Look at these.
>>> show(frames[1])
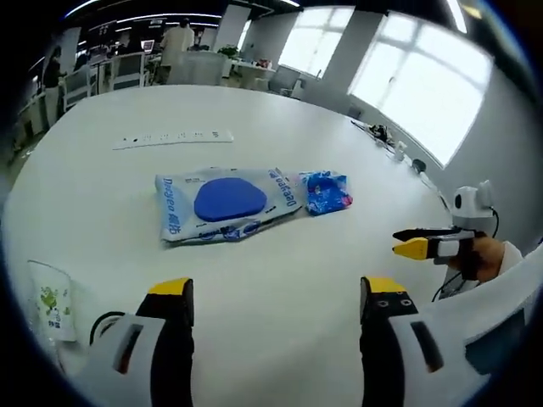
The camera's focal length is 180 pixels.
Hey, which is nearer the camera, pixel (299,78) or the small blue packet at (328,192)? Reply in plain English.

the small blue packet at (328,192)

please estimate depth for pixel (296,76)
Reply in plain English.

Roughly 2384 mm from the viewpoint.

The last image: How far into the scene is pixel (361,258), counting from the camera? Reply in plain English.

Close to 277 mm.

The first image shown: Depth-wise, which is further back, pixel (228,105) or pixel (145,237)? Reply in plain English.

Farther: pixel (228,105)

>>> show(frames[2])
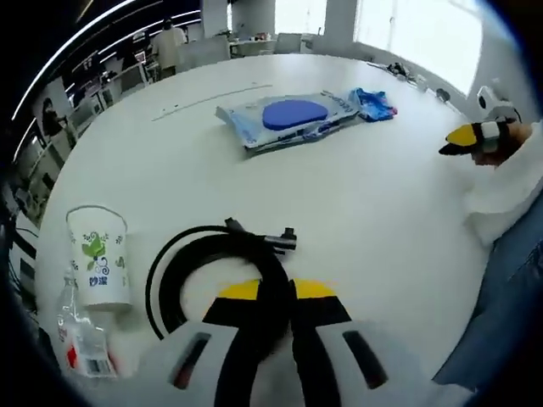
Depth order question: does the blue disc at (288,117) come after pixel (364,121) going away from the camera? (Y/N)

N

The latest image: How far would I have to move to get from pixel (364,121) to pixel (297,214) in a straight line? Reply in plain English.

About 239 mm apart.

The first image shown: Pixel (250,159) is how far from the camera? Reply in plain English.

The depth is 371 mm.

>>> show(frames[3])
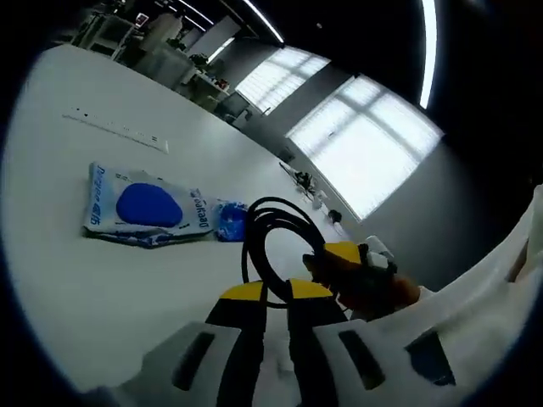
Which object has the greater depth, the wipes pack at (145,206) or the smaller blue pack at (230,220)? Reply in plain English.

The smaller blue pack, I'd say.

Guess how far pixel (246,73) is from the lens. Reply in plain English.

I'd estimate 3763 mm.

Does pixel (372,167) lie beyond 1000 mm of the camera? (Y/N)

Y

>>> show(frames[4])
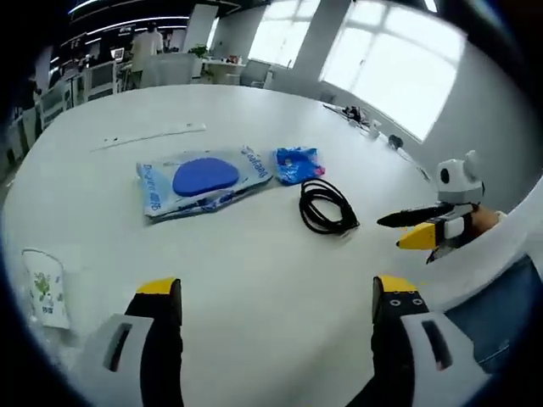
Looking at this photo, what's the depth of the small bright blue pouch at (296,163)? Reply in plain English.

I'd say 375 mm.

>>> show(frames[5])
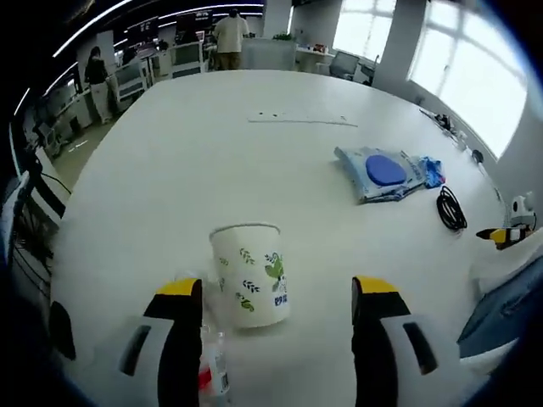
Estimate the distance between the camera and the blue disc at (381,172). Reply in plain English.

I'd estimate 289 mm.

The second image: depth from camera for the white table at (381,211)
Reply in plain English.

Somewhere near 161 mm.

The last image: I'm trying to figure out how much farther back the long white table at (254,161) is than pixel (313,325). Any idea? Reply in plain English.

Something like 136 mm.

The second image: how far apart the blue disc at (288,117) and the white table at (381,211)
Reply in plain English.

177 mm

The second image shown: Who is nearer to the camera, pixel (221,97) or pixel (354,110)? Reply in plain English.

Pixel (354,110) is closer.

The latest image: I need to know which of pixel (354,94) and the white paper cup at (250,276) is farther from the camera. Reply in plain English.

Pixel (354,94).

